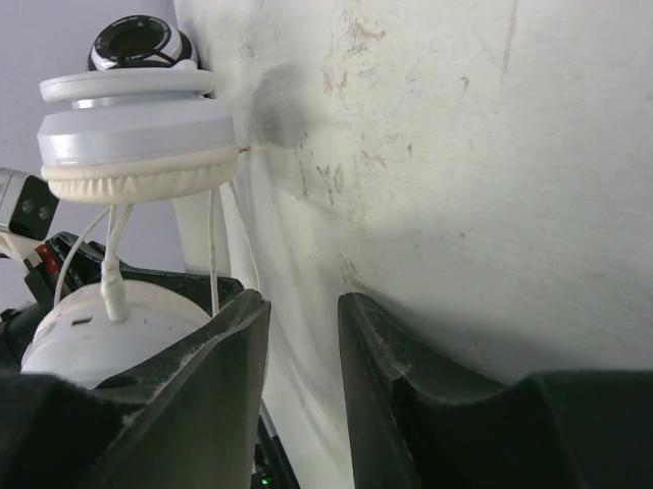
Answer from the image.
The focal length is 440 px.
> What depth would a depth sensor at the camera report for the surface at 154,274 (cm)?
28.4 cm, roughly.
> Give me the depth of the surface at 279,330. (in cm)
I'd estimate 30.3 cm.
> Can you tell how far the surface at 50,291 is from the camera (cm)?
Depth: 26.7 cm.
> Which one is closer to the lens, the surface at 586,297 or the surface at 96,88, in this image?
It looks like the surface at 586,297 is nearer.
